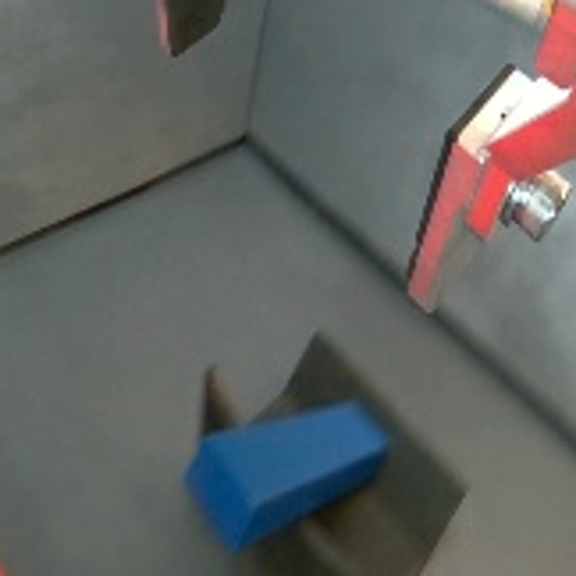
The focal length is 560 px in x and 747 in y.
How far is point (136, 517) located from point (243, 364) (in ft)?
0.37

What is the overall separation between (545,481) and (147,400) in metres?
0.27

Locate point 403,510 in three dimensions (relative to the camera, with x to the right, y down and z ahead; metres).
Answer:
(0.069, 0.100, 0.344)

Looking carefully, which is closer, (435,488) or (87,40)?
(435,488)

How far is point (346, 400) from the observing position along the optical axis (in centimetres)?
36.8

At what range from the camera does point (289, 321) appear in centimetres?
43.7

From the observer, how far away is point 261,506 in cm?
22.5

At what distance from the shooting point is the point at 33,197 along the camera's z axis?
1.413ft

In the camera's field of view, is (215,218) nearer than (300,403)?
No

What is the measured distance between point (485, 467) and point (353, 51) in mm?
310

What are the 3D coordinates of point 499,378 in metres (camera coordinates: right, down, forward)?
(0.164, 0.052, 0.443)

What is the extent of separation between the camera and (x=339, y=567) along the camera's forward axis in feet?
0.86

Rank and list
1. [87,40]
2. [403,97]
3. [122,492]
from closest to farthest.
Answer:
1. [122,492]
2. [87,40]
3. [403,97]

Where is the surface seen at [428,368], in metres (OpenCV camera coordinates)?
(0.107, 0.046, 0.434)

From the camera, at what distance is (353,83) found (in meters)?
0.53

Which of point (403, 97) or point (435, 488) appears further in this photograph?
point (403, 97)

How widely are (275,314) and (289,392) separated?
0.07 m

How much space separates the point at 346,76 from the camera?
53.4 centimetres

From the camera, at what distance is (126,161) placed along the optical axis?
48.1 centimetres

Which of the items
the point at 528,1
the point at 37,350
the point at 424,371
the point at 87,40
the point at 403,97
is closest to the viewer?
the point at 37,350

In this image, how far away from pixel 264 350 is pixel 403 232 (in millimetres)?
153

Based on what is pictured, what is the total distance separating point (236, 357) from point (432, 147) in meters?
0.23

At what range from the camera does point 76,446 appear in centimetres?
34.2
